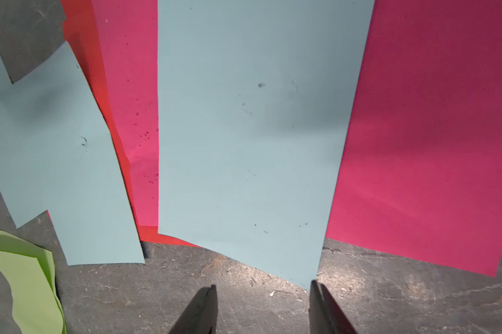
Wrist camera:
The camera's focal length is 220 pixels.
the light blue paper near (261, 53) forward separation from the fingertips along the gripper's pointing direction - 0.11 metres.
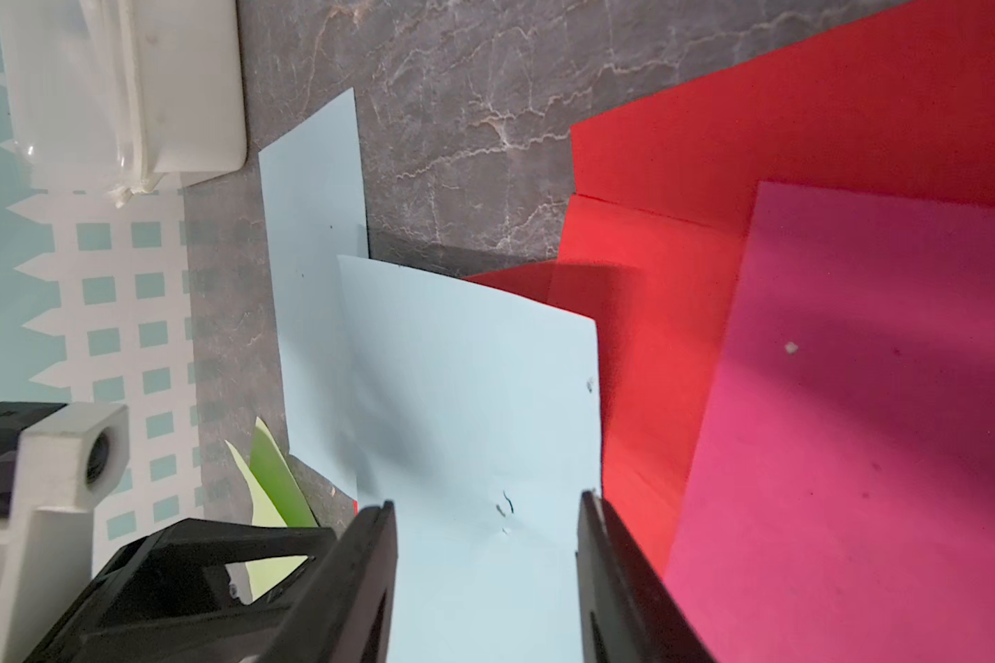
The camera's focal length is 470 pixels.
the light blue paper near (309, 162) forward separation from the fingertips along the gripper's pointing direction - 0.22 metres.
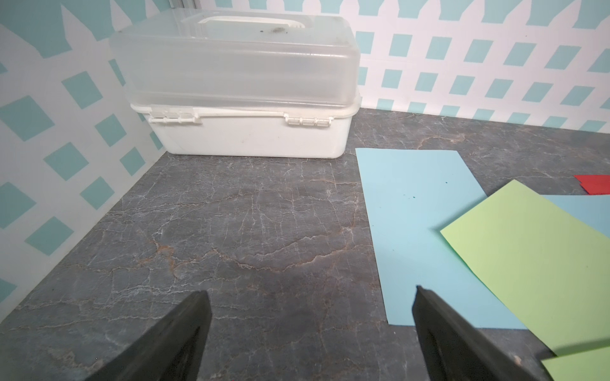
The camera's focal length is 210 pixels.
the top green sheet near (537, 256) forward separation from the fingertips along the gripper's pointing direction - 0.09 metres.
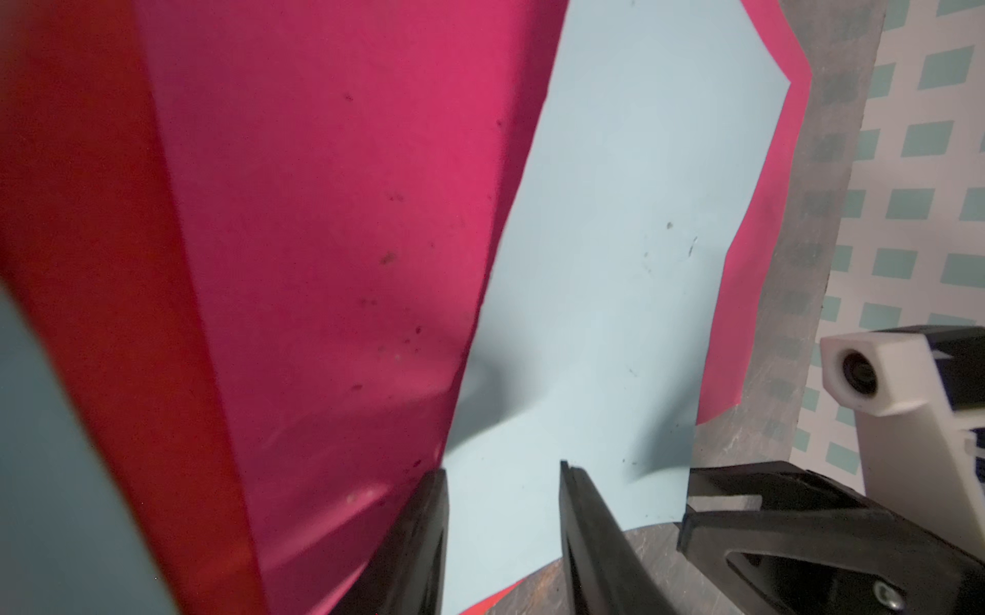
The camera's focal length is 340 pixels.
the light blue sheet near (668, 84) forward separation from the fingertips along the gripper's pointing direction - 0.07 metres.
